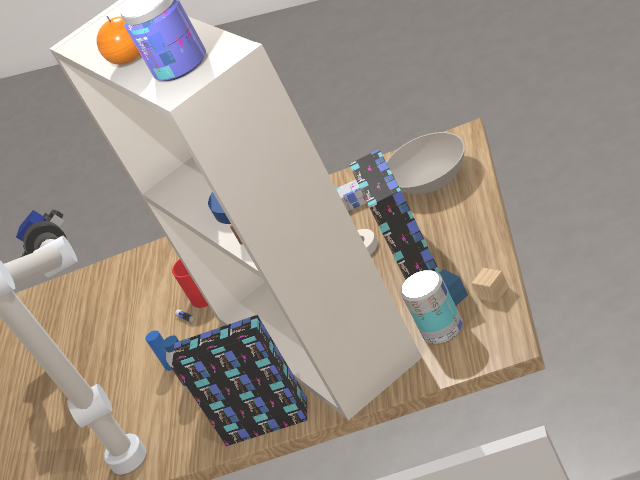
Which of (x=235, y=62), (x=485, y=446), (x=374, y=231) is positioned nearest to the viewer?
(x=485, y=446)

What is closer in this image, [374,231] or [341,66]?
[374,231]

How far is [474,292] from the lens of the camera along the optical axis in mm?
2311

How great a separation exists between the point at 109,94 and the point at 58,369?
0.479 meters

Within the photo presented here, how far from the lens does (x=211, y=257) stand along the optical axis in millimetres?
2483

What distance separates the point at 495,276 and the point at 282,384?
40.9 centimetres

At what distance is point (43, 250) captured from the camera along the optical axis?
7.435ft

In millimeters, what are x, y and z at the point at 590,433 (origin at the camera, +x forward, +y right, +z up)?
(3088, 633, -453)

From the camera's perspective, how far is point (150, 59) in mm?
1893

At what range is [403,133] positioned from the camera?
444.0 centimetres

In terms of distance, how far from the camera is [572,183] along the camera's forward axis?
3.848 metres

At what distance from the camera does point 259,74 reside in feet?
6.220

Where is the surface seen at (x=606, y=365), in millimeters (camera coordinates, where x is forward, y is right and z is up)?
(3234, 702, -308)

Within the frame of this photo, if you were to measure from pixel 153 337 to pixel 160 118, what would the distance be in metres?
0.417

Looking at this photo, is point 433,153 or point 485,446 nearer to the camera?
point 485,446

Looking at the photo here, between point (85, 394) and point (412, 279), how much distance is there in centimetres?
58.5

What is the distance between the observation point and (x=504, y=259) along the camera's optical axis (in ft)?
7.698
